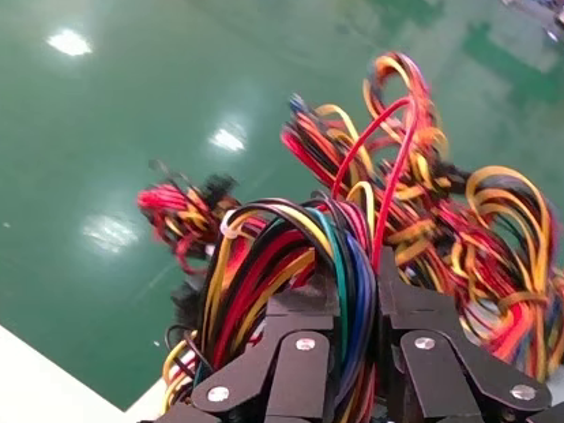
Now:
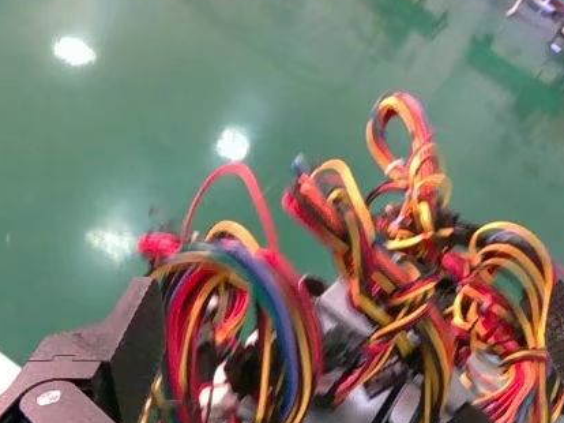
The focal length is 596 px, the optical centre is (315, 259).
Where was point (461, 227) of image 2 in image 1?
[457, 176]
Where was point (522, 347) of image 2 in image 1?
[520, 290]
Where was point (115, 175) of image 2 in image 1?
[112, 163]
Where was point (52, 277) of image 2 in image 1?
[51, 264]
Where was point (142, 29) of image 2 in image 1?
[137, 18]
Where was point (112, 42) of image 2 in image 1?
[107, 32]
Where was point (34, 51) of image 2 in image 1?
[29, 40]
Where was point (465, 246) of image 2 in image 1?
[461, 194]
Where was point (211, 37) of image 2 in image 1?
[207, 26]
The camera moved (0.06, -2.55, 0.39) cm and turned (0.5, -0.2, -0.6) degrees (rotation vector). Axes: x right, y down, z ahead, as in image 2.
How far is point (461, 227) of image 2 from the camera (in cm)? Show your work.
In image 1: (457, 176)
Lens distortion: small
Without the rotation = (457, 176) rotated by (-0.5, 0.2, 0.6) degrees = (460, 183)
Parallax in y = 183 - 227 = -44 px
Pixels from centre = 183 - 259 = -76 px
Depth = (focal length * move down - pixels from centre * move ahead) / parallax = (596 * (-2.55) - (-76) * 0.39) / (-44) = (-1519.8 - (-29.64)) / (-44) = -1490.16 / (-44) = 33.9 cm
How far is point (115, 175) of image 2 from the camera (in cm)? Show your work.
In image 1: (112, 163)
Lens distortion: small
Without the rotation = (112, 163) rotated by (-0.5, 0.2, 0.6) degrees = (116, 166)
Parallax in y = 166 - 175 = -9 px, too small to triangulate
Depth by eye ~ 170.6 cm
